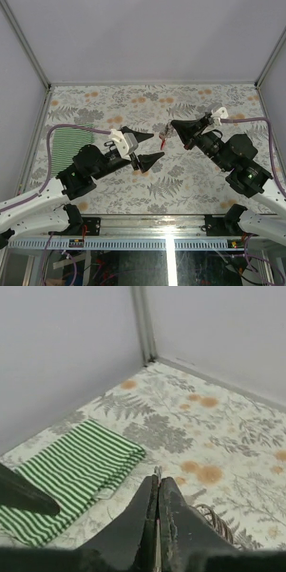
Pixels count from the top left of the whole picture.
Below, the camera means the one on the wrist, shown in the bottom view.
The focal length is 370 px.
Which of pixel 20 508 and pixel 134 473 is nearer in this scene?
pixel 20 508

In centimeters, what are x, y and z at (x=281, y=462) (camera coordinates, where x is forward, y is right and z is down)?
(65.1, 24.8, 5.9)

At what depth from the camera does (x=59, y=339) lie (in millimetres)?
853

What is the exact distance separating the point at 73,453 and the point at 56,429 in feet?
0.363

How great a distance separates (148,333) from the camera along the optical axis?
39.35 inches

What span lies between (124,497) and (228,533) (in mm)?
188

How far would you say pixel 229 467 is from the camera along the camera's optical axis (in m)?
0.661

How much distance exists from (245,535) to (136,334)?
633 mm

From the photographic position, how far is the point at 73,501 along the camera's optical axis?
637 millimetres

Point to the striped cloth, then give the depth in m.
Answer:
[68,477], 0.685 m

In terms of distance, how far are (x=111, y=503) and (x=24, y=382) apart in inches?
14.45

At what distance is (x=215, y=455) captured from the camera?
2.259 ft

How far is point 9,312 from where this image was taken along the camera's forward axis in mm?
755

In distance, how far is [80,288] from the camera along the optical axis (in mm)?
840

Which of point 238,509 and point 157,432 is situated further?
point 157,432

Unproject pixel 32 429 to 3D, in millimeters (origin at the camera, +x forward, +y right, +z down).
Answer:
(892, -259, 3)

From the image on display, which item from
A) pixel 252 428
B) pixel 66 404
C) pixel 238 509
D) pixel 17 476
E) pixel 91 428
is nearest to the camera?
pixel 17 476

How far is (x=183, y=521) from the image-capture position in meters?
0.097
